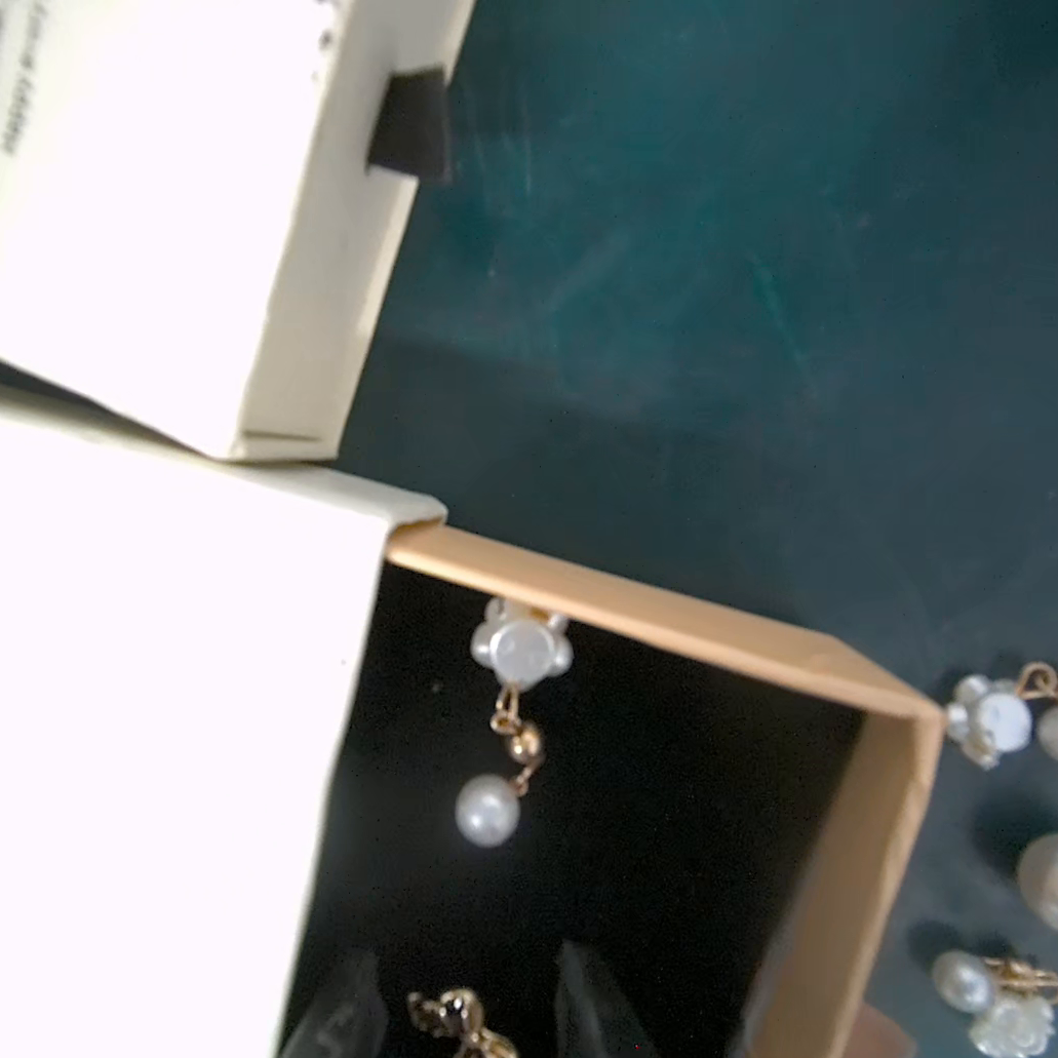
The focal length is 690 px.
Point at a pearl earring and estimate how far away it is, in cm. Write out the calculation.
Location: (1011, 993)
Edges: (989, 1056), (1017, 960)
Size in the image = √((1017 − 989)² + (1056 − 960)²) = 100 px
Physical size ≈ 1.5 cm
Depth = focal length × physical size ÷ size in the image = 690 × 1.5 ÷ 100 = 10.3 cm
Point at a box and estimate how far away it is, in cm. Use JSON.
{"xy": [87, 182], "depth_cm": 7.5}
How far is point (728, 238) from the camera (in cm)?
9.9
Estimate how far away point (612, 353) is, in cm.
10.3
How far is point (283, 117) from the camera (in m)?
0.071
